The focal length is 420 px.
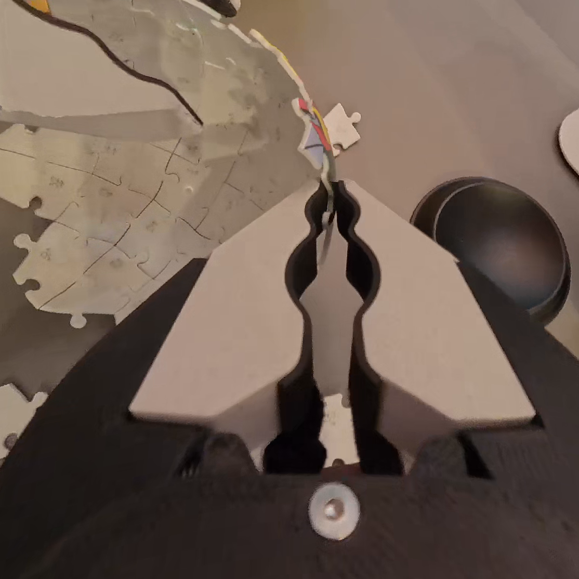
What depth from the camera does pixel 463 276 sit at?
0.088 metres

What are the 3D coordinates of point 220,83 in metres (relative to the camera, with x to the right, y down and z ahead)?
(-0.026, -0.079, 0.152)

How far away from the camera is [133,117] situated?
11.1 cm

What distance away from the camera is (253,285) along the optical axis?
0.090 meters

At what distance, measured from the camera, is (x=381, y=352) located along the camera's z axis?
0.248 ft

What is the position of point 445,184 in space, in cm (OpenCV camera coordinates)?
(8.9, -6.1, 22.3)

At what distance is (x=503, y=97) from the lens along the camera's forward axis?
244mm

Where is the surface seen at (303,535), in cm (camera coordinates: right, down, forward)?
(0.2, 2.7, 5.3)

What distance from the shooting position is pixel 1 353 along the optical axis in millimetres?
198

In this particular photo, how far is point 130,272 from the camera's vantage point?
0.186 m

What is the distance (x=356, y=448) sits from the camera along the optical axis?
0.630 ft

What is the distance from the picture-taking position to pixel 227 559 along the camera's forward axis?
0.052 metres
